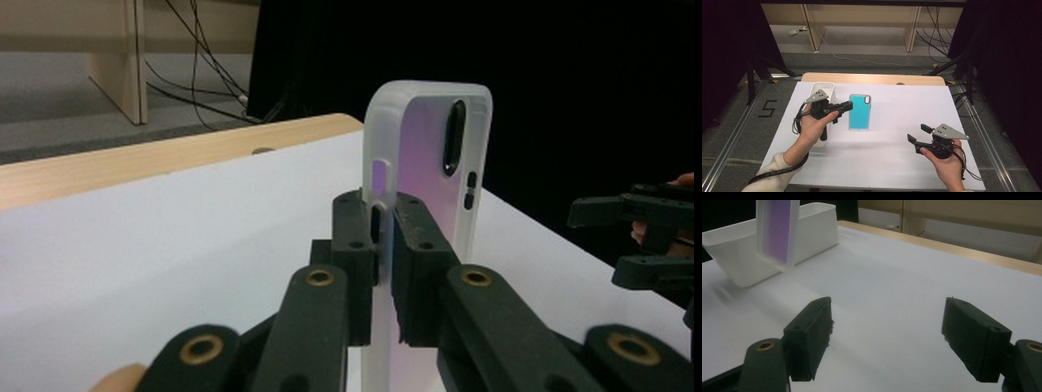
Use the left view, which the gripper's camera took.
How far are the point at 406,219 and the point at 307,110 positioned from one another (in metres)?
1.477

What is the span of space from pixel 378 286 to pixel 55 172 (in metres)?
0.405

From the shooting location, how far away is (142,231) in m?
0.312

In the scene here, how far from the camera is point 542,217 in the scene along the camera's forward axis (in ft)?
3.272

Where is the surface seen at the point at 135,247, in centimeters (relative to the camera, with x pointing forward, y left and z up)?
(29.8, 17.8, -4.3)

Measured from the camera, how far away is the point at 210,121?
5.670 ft

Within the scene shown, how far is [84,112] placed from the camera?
152.4 cm

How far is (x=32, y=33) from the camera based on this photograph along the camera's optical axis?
114.3cm

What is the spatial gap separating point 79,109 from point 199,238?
1.644m

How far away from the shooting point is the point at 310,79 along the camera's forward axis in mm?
1414

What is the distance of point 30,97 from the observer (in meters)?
1.497

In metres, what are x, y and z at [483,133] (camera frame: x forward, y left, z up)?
(0.168, -0.064, 0.029)

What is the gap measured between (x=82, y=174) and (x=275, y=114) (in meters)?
1.155

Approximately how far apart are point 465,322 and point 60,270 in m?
0.310

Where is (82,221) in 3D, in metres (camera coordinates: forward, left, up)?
(0.303, 0.227, -0.021)

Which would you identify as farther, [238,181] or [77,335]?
[238,181]

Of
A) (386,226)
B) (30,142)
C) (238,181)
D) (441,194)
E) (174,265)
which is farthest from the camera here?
(30,142)

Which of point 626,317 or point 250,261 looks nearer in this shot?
point 250,261

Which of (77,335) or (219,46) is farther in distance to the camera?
(219,46)

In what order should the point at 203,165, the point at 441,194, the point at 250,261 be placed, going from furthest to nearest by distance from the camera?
1. the point at 203,165
2. the point at 250,261
3. the point at 441,194

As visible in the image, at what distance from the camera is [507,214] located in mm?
527

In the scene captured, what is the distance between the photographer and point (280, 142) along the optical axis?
1.777 feet

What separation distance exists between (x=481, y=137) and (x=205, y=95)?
1988 millimetres
